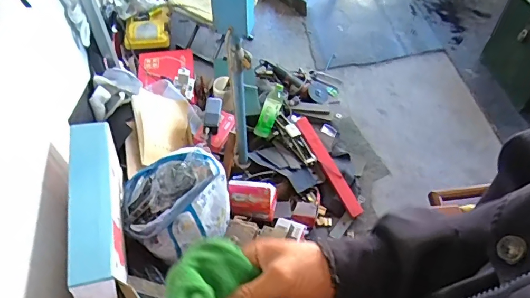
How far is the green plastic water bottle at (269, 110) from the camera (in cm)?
171.6
